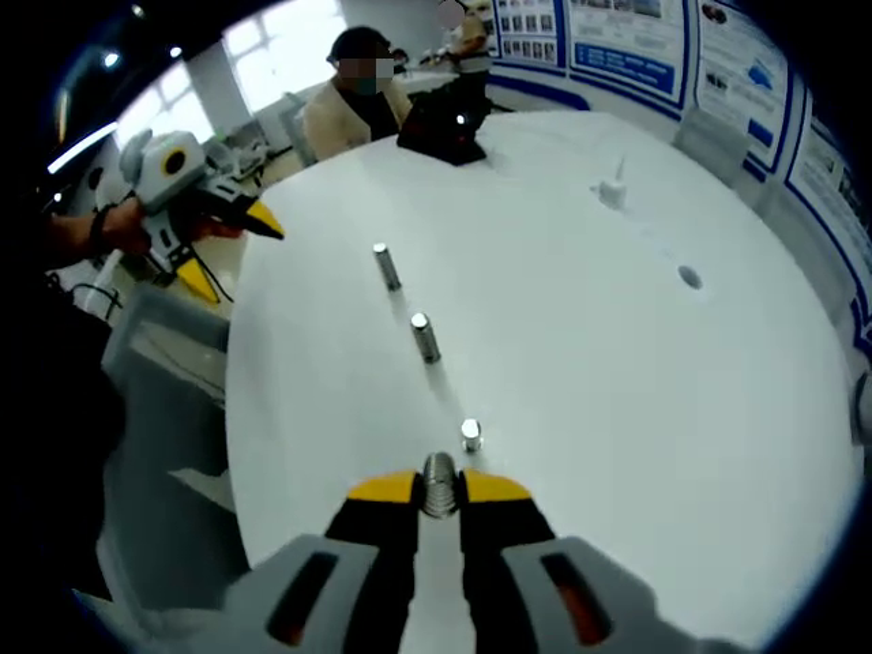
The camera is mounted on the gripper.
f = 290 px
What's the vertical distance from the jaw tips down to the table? 8.6 cm
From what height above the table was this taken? 22.4 cm
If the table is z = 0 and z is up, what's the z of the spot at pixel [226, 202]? 15.6 cm
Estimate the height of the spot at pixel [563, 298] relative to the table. 0.0 cm
